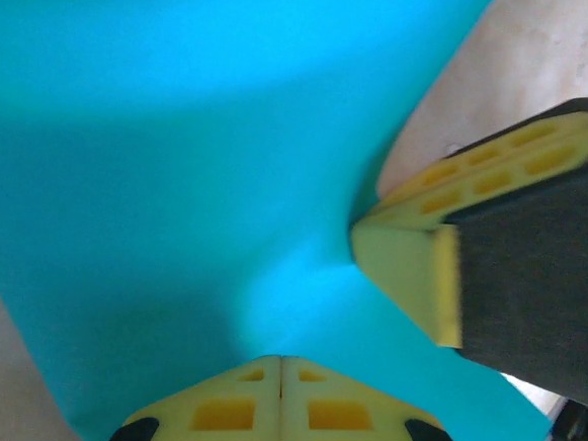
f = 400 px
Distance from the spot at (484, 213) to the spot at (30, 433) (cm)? 9.8 cm
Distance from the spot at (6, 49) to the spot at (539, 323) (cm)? 11.1 cm
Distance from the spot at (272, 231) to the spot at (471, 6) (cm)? 10.7 cm
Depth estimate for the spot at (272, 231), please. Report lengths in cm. 10.0 cm
